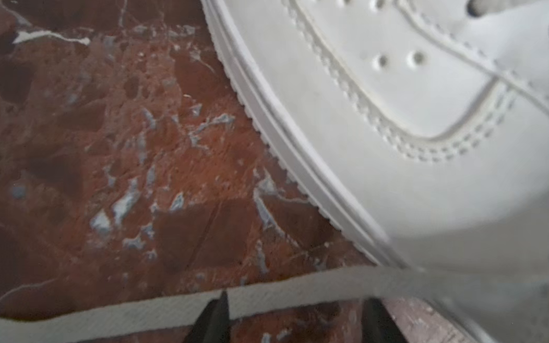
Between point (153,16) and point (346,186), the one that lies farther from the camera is point (153,16).
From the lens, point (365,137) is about 0.077 m away.
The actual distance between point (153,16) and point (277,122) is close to 0.066 m.
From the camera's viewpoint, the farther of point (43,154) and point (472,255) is point (43,154).
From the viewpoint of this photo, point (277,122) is 0.093 m away.
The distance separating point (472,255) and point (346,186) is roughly 0.030 m.
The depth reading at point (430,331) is 0.115 m.
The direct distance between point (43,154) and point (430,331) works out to 0.138 m.
